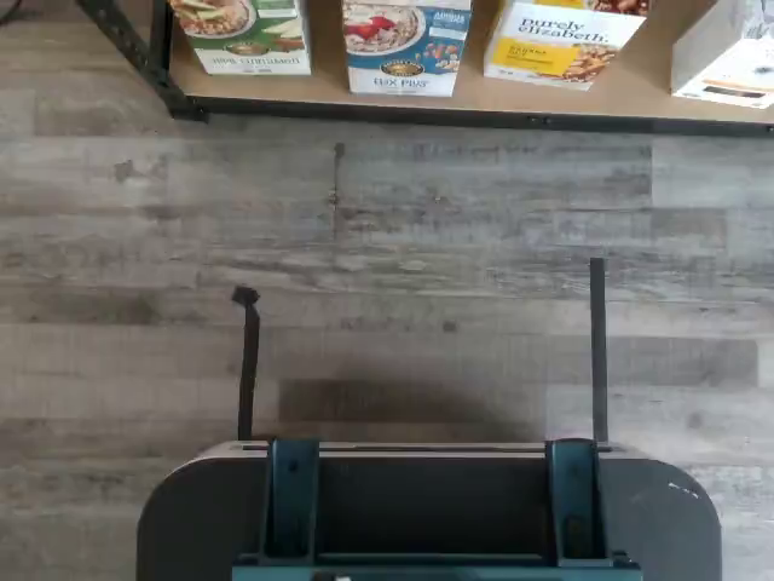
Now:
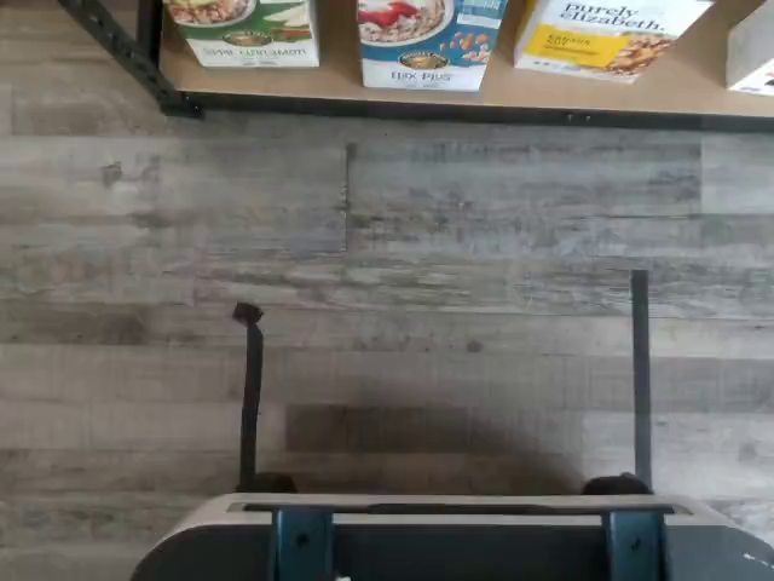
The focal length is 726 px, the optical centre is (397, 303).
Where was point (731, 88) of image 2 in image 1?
[675, 95]
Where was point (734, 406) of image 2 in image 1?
[683, 379]
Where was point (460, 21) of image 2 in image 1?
[431, 33]
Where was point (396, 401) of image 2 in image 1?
[379, 375]
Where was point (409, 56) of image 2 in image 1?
[389, 64]
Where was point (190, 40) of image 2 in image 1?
[198, 50]
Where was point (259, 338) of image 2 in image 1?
[256, 317]
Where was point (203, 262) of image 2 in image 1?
[206, 249]
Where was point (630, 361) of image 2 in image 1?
[589, 339]
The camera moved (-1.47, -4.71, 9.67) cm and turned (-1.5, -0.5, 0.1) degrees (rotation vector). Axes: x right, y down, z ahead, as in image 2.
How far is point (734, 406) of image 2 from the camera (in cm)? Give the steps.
Match in image 1: (683, 379)
Lens distortion: small
With the camera's turn undone = (683, 379) rotated by (1.5, 0.5, -0.1) degrees = (690, 360)
Shift in y = 360 - 406 = -46 px
Pixels from centre = 360 - 303 = 57 px
Depth = (focal length · move down - pixels from centre · move ahead) / shift = (726 · (-4.71) - 57 · 9.67) / (-46) = (-3419.46 - 551.19) / (-46) = -3970.65 / (-46) = 86.3 cm
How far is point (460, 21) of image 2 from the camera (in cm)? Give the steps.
Match in image 1: (431, 33)
Lens distortion: small
With the camera's turn undone = (431, 33) rotated by (1.5, 0.5, -0.1) degrees = (437, 11)
Shift in x = 437 - 460 = -23 px
Pixels from centre = 437 - 397 = 40 px
Depth = (focal length · move right - pixels from centre · move ahead) / shift = (726 · (-1.47) - 40 · 9.67) / (-23) = (-1067.22 - 386.8) / (-23) = -1454.02 / (-23) = 63.2 cm
